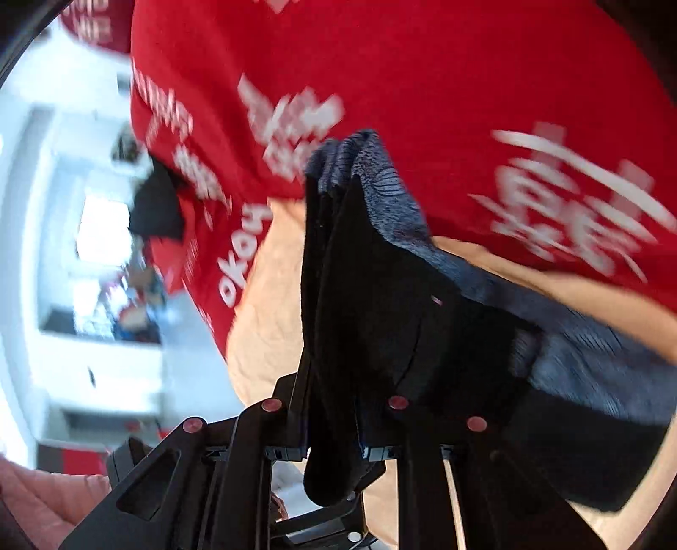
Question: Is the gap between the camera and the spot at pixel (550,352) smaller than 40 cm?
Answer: yes

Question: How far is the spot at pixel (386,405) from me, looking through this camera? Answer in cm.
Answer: 7.2

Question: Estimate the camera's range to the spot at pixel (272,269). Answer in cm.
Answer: 52.8

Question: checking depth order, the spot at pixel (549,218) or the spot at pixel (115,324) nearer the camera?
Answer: spot at pixel (549,218)

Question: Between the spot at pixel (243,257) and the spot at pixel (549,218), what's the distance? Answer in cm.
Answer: 64.2

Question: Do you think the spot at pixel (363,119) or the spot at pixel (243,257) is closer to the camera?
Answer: spot at pixel (363,119)

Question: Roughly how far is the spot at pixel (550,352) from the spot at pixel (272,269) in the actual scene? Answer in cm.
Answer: 49.1

